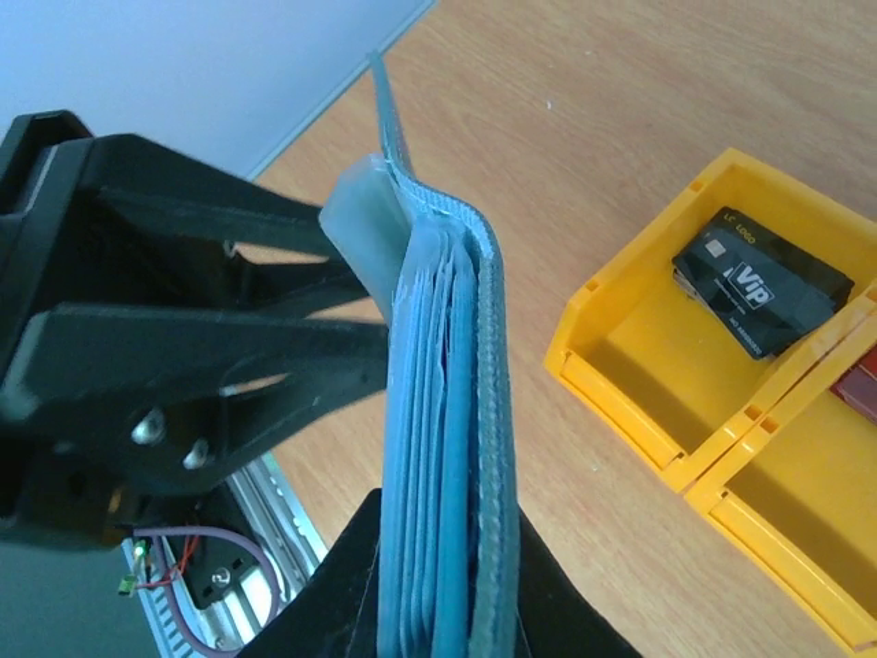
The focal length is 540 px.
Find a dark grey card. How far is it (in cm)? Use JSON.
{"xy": [761, 281], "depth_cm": 33.8}
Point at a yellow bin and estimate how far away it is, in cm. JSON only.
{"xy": [617, 370], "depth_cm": 38.6}
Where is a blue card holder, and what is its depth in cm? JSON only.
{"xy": [452, 357], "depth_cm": 6.9}
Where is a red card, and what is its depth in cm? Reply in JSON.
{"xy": [857, 383], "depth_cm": 32.2}
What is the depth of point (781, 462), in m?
0.33
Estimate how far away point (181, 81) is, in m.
0.54
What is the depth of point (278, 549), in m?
0.44
